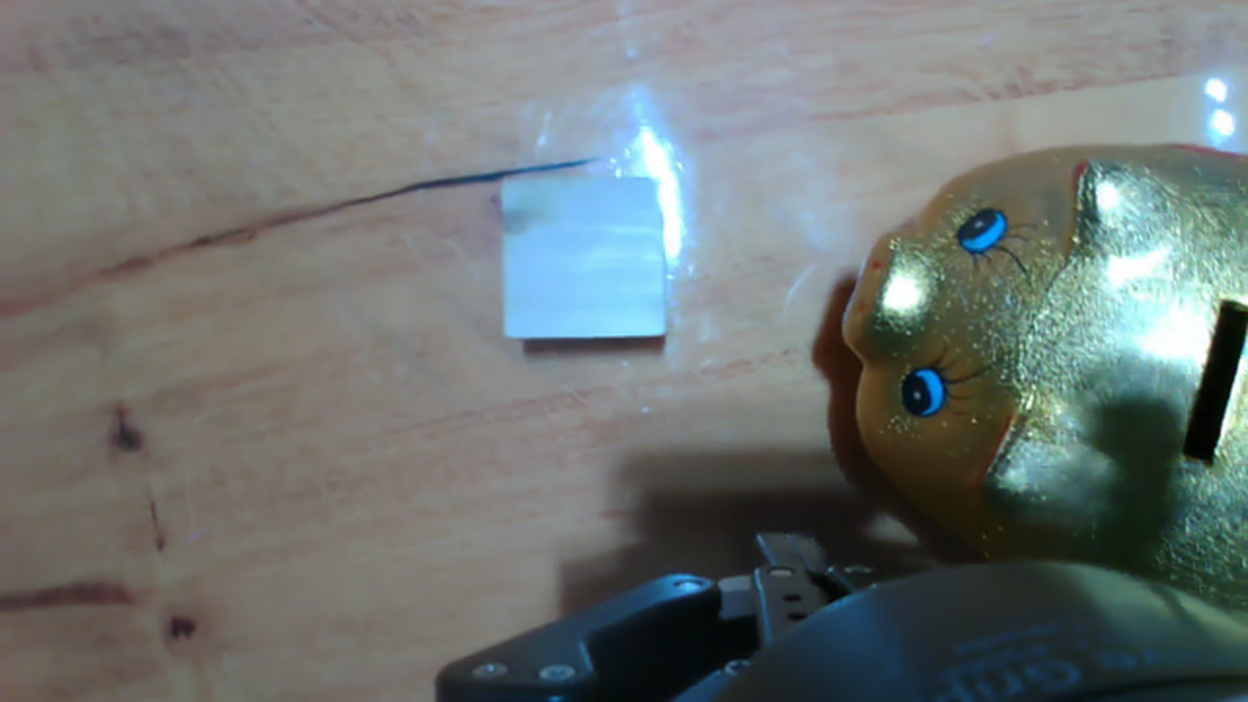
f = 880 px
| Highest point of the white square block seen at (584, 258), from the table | 1.9 inches |
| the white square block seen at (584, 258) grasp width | 1.9 inches |
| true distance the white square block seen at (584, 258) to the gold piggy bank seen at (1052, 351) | 5.2 inches |
